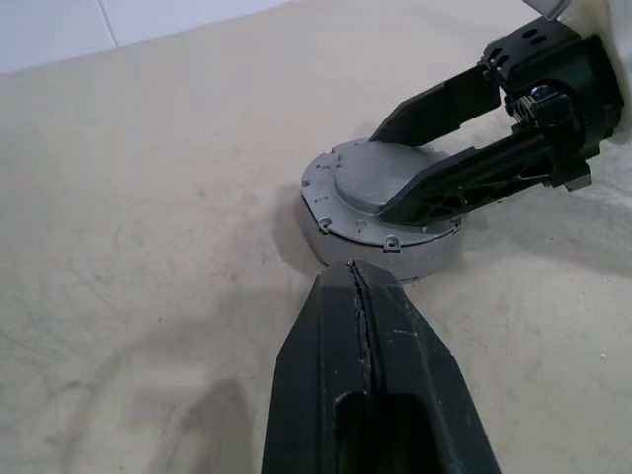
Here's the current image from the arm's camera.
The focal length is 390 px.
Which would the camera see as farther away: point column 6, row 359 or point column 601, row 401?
point column 6, row 359
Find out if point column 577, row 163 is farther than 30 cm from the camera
nope
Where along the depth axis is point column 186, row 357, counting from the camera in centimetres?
16.7
